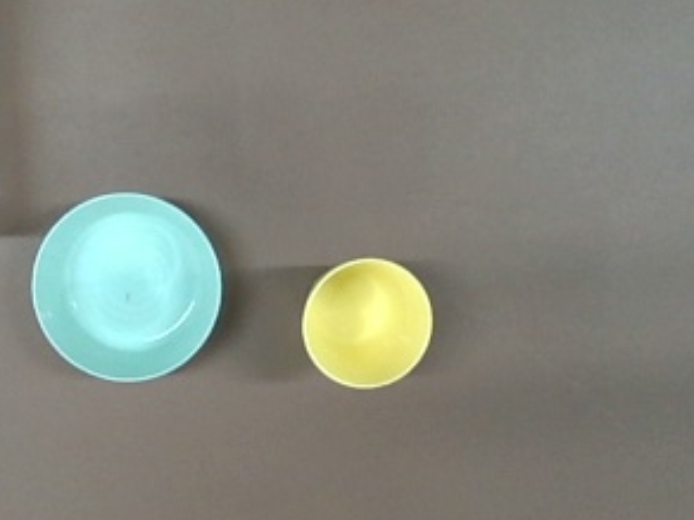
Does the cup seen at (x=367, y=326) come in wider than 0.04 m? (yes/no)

Yes.

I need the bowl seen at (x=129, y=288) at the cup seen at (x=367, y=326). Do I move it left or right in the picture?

Right.

